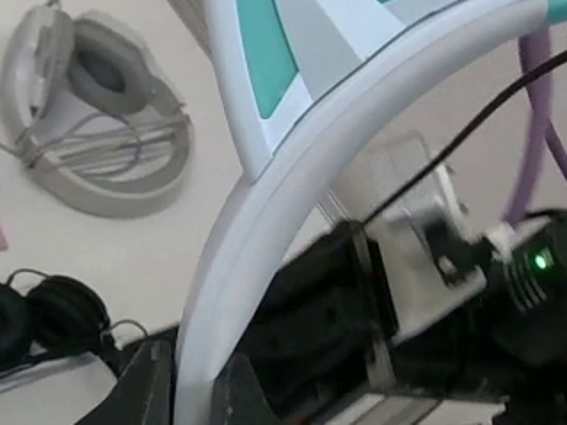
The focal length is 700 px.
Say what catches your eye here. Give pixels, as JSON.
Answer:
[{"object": "whitish-teal band", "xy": [368, 120]}]

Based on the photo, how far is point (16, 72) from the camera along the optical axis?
0.64 meters

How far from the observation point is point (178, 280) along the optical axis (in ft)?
2.28

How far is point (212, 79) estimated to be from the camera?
0.92 meters

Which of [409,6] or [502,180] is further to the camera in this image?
[502,180]

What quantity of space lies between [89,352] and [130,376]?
1.625 ft

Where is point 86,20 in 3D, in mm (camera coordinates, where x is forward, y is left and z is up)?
(715, 201, 193)

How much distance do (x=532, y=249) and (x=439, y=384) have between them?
80 mm

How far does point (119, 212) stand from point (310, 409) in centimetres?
41.1

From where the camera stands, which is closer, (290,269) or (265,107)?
(265,107)

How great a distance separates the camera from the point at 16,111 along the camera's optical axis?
64.0 centimetres

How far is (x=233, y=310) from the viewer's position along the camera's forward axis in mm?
118

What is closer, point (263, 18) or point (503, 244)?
point (263, 18)

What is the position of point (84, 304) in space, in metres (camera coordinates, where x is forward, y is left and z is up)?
(0.544, 0.159, -0.074)

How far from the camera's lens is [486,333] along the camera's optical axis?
1.107ft

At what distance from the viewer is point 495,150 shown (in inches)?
32.95

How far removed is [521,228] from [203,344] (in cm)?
24.5

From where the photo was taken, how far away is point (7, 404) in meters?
0.52
